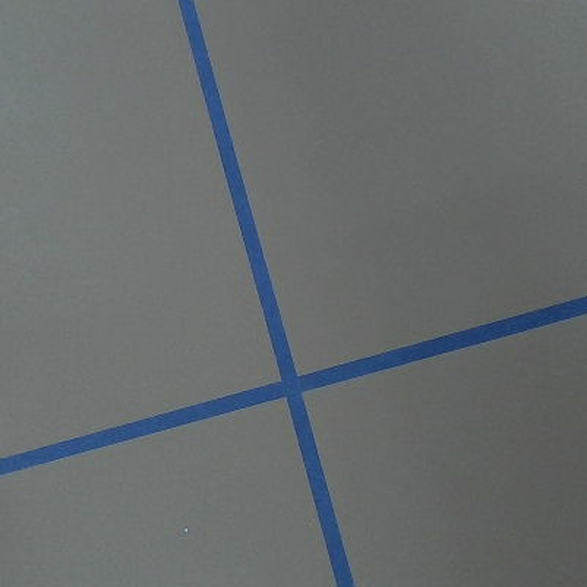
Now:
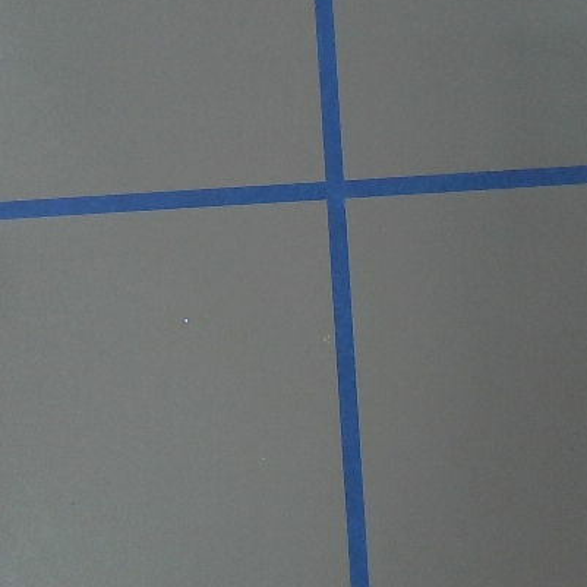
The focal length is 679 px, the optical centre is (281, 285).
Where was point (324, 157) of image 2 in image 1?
[275, 359]
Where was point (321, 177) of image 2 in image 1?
[276, 378]
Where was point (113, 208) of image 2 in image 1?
[100, 443]
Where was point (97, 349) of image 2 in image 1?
[110, 574]
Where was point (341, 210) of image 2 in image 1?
[301, 404]
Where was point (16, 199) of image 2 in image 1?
[17, 452]
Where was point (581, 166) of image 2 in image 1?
[508, 319]
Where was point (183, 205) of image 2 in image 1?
[161, 428]
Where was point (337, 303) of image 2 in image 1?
[315, 490]
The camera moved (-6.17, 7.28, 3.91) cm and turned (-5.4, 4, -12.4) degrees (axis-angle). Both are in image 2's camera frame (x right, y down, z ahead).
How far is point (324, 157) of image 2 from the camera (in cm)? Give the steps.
Match in image 1: (275, 359)
Lens distortion: small
Corrected for the turn = (275, 359) rotated by (5.4, -4, 12.4) degrees = (219, 287)
Disparity in y = 287 − 157 = 130 px
Pixels from centre = 287 − 285 = 2 px
Depth = (focal length × move down − pixels from centre × move ahead) / disparity = (679 × 7.28 − 2 × 3.91) / 130 = (4943.12 − 7.82) / 130 = 4935.3 / 130 = 38.0 cm
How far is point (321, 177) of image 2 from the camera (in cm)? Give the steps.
Match in image 1: (276, 378)
Lens distortion: small
Corrected for the turn = (276, 378) rotated by (5.4, -4, 12.4) degrees = (216, 306)
Disparity in y = 306 − 177 = 129 px
Pixels from centre = 306 − 285 = 21 px
Depth = (focal length × move down − pixels from centre × move ahead) / disparity = (679 × 7.28 − 21 × 3.91) / 129 = (4943.12 − 82.11) / 129 = 4861.01 / 129 = 37.7 cm
